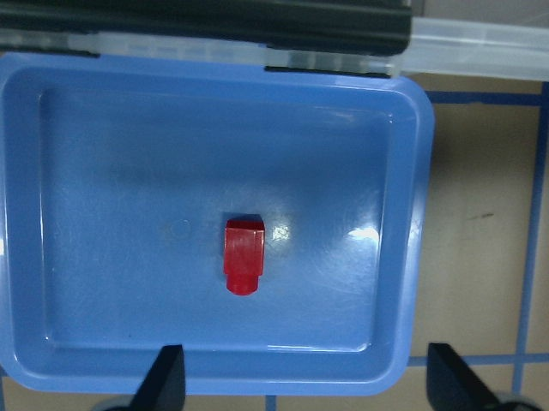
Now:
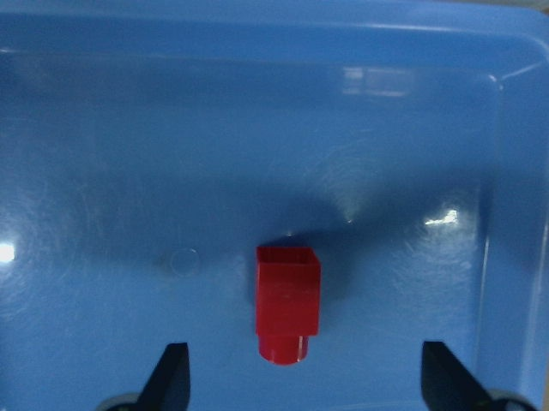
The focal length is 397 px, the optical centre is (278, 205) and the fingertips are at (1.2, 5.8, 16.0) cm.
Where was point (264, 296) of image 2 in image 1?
[229, 248]
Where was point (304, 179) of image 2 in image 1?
[261, 177]
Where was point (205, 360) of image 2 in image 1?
[192, 294]
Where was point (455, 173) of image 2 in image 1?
[361, 178]
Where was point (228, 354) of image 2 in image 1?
[207, 290]
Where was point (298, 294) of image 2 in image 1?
[251, 247]
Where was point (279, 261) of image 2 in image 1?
[240, 227]
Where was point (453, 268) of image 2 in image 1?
[360, 241]
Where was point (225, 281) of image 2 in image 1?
[206, 241]
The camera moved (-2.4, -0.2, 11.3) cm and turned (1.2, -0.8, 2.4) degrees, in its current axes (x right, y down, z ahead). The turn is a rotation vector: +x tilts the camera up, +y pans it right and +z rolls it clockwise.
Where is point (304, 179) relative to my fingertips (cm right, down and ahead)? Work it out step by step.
Same point in image 1: (261, 177)
Lens distortion: small
Without the rotation = (261, 177) rotated by (-1.2, 0.8, -2.4) degrees = (266, 186)
Parallax in x = 266 - 304 = -38 px
Pixels from centre = 266 - 278 = -12 px
Depth = (focal length * move right - pixels from centre * move ahead) / parallax = (397 * (-2.4) - (-12) * 11.3) / (-38) = (-952.8 - (-135.6)) / (-38) = -817.2 / (-38) = 21.5 cm
Right of the camera = (x - centre x) * depth / focal length = (304 - 278) * 21.5 / 397 = 1.4 cm
Down from the camera = (y - centre y) * depth / focal length = (179 - 205) * 21.5 / 397 = -1.4 cm
Offset = (right, down, depth) - fingertips = (1.4, -1.4, 21.5) - (1.2, 5.8, 16.0) = (0.2, -7.2, 5.5) cm
Between the fingers? no
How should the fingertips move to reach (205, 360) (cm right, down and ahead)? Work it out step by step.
Same point in image 1: (192, 294)
Lens distortion: small
Without the rotation = (192, 294) rotated by (-1.2, 0.8, -2.4) degrees = (201, 306)
Parallax in y = 306 - 360 = -54 px
Pixels from centre = 306 - 205 = 101 px
Depth = (focal length * move down - pixels from centre * move ahead) / parallax = (397 * (-0.2) - 101 * 11.3) / (-54) = (-79.4 - 1141.3) / (-54) = -1220.7 / (-54) = 22.6 cm
Right of the camera = (x - centre x) * depth / focal length = (205 - 278) * 22.6 / 397 = -4.2 cm
Down from the camera = (y - centre y) * depth / focal length = (360 - 205) * 22.6 / 397 = 8.8 cm
Offset = (right, down, depth) - fingertips = (-4.2, 8.8, 22.6) - (1.2, 5.8, 16.0) = (-5.4, 3.0, 6.6) cm
Between the fingers? no
